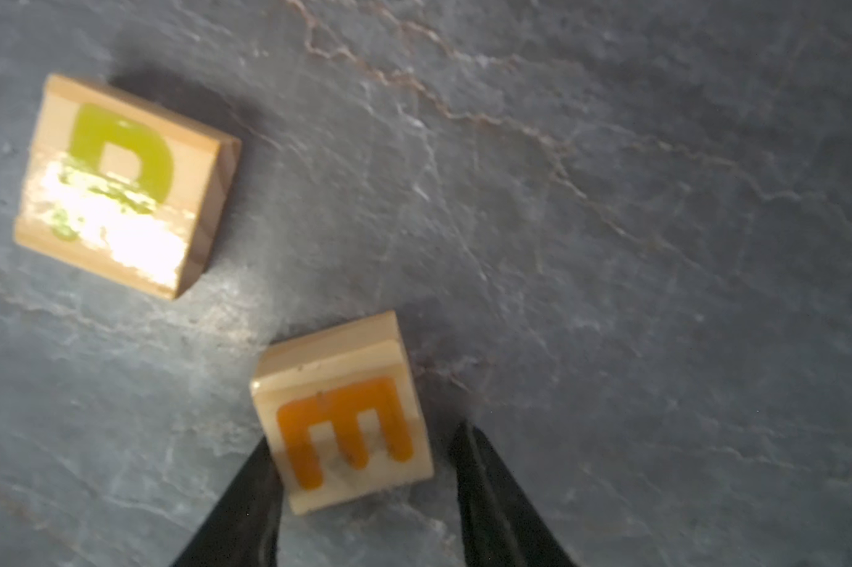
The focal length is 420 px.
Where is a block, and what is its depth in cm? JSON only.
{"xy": [335, 400], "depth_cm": 8.1}
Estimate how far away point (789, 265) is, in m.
0.090
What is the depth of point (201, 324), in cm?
9.0
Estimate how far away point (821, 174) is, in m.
0.086
